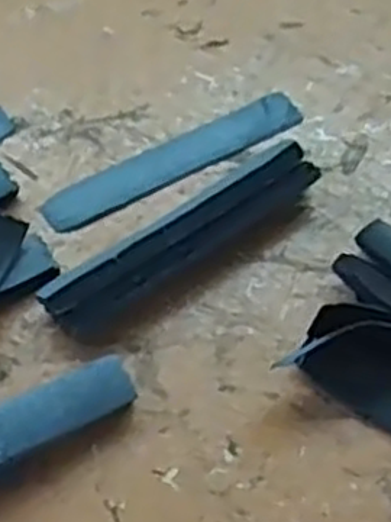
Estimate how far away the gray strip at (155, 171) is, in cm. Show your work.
Endpoints: (45, 221), (293, 102)
Physical size ~ 11.4 cm
Apparent size = sqrt((293 - 45)**2 + (221 - 102)**2) = 275 px
Focal length ~ 970 px
Depth = focal length * physical size / apparent size = 970 * 11.4 / 275 = 40.2 cm
